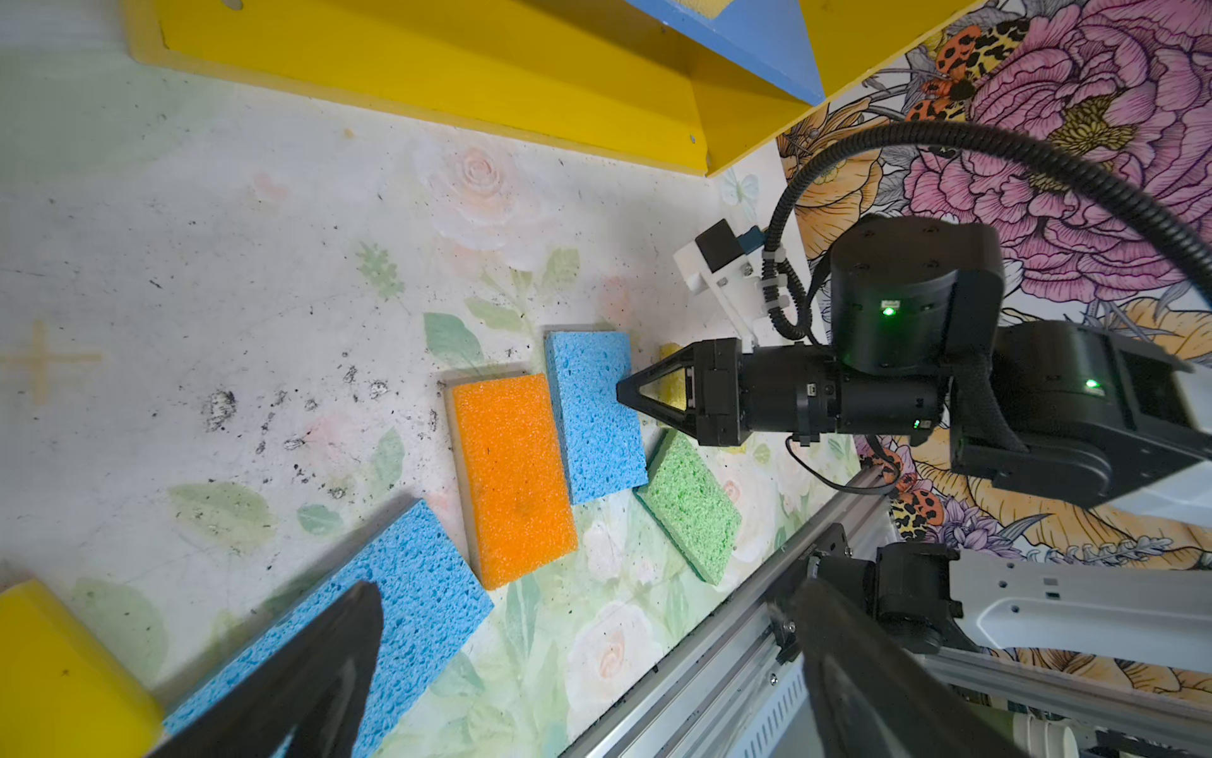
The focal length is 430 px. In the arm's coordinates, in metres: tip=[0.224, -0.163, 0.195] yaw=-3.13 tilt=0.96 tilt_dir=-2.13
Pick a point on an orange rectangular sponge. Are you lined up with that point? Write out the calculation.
Orange rectangular sponge: at (502, 422)
Where the gripper would land if lowered straight down: (387, 549)
Error right in the image ≈ 0.061 m
Error up in the image ≈ 0.068 m
Image right, in the arm's axes = (cos(yaw), sin(yaw)) = (cos(-3.13), sin(-3.13)) = (-1.000, -0.012)
Image up, in the arm's axes = (-sin(yaw), cos(yaw)) = (0.012, -1.000)
Move = error right * image right + error up * image up = 0.061 * (-1.000, -0.012) + 0.068 * (0.012, -1.000) = (-0.060, -0.069) m
Goal = tip + move = (0.224, -0.163) + (-0.060, -0.069) = (0.164, -0.232) m
Distance to move = sqrt((-0.060)^2 + (-0.069)^2) = 0.091 m
Lined up (within 0.02 m)? 0.091 >= 0.02, so no
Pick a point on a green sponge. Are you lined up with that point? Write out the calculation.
Green sponge: at (683, 496)
Where the gripper would land if lowered straight down: (387, 549)
Error right in the image ≈ 0.239 m
Error up in the image ≈ 0.025 m
Image right, in the arm's axes = (cos(yaw), sin(yaw)) = (cos(-3.13), sin(-3.13)) = (-1.000, -0.012)
Image up, in the arm's axes = (-sin(yaw), cos(yaw)) = (0.012, -1.000)
Move = error right * image right + error up * image up = 0.239 * (-1.000, -0.012) + 0.025 * (0.012, -1.000) = (-0.239, -0.028) m
Goal = tip + move = (0.224, -0.163) + (-0.239, -0.028) = (-0.015, -0.191) m
Distance to move = sqrt((-0.239)^2 + (-0.028)^2) = 0.241 m
Lined up (within 0.02 m)? 0.241 >= 0.02, so no
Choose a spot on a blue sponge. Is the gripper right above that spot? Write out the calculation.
Blue sponge: at (587, 356)
Where the gripper would land if lowered straight down: (387, 549)
Error right in the image ≈ 0.131 m
Error up in the image ≈ 0.124 m
Image right, in the arm's axes = (cos(yaw), sin(yaw)) = (cos(-3.13), sin(-3.13)) = (-1.000, -0.012)
Image up, in the arm's axes = (-sin(yaw), cos(yaw)) = (0.012, -1.000)
Move = error right * image right + error up * image up = 0.131 * (-1.000, -0.012) + 0.124 * (0.012, -1.000) = (-0.130, -0.126) m
Goal = tip + move = (0.224, -0.163) + (-0.130, -0.126) = (0.094, -0.289) m
Distance to move = sqrt((-0.130)^2 + (-0.126)^2) = 0.181 m
Lined up (within 0.02 m)? 0.181 >= 0.02, so no
